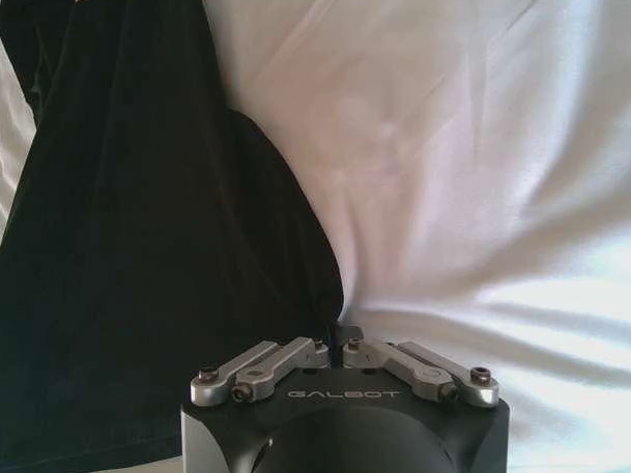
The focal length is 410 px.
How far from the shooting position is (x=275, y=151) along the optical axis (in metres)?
0.260

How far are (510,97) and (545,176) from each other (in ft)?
0.132

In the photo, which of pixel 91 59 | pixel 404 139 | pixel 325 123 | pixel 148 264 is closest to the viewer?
pixel 404 139

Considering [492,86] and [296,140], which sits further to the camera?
[296,140]

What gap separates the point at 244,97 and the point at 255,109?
1.6 cm

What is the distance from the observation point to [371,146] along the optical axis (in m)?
0.220

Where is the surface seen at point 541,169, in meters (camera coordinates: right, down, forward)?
(0.099, -0.029, 0.178)

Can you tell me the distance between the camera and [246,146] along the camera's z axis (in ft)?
0.892

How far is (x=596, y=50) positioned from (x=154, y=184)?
276 millimetres

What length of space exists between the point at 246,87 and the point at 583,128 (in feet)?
0.669

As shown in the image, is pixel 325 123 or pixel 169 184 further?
pixel 169 184

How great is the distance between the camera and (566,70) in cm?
17.5

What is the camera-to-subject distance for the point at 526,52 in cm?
18.3

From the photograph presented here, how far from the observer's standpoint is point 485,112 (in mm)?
192

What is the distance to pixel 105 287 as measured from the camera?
309 mm

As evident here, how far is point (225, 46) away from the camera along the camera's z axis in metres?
0.294

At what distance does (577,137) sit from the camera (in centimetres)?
17.2

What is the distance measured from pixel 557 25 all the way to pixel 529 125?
4.4cm

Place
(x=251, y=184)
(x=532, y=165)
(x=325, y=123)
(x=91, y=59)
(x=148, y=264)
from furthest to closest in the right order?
1. (x=91, y=59)
2. (x=148, y=264)
3. (x=251, y=184)
4. (x=325, y=123)
5. (x=532, y=165)

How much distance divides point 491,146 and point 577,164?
36mm

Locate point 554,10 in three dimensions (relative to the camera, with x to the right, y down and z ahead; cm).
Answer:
(10.4, -9.9, 17.8)

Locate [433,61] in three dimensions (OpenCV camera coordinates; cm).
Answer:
(6.0, -8.9, 20.6)

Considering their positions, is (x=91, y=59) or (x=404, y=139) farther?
(x=91, y=59)
